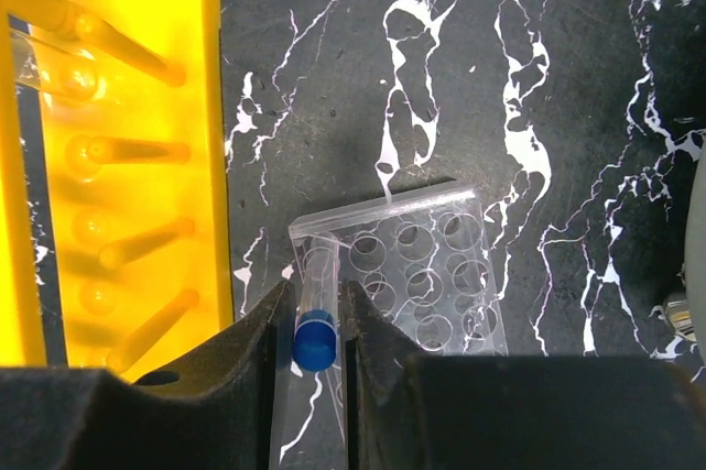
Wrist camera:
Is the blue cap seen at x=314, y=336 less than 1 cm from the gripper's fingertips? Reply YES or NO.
NO
